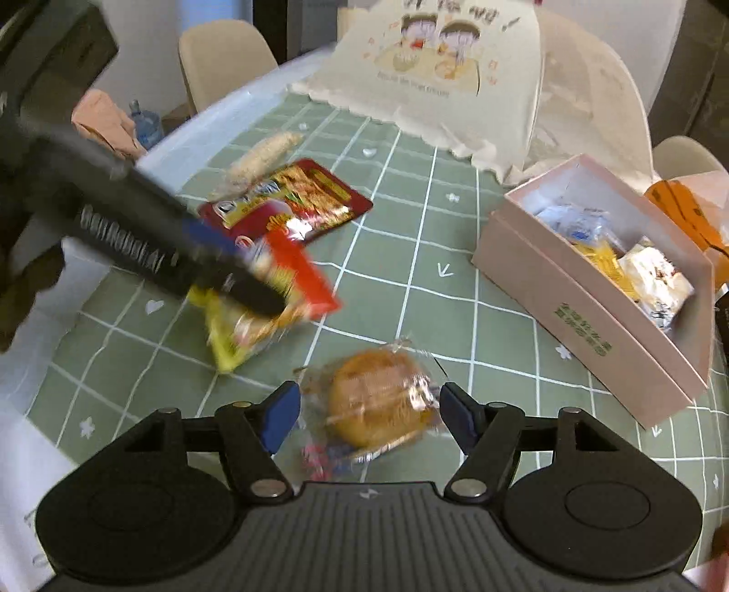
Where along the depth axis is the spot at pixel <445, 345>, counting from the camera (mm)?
215 millimeters
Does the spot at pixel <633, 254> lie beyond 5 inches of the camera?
yes
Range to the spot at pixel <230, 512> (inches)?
1.8 inches
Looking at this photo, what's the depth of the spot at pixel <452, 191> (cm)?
32.0 centimeters
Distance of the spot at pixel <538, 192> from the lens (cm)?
25.4 centimeters
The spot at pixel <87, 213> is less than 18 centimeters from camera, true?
yes
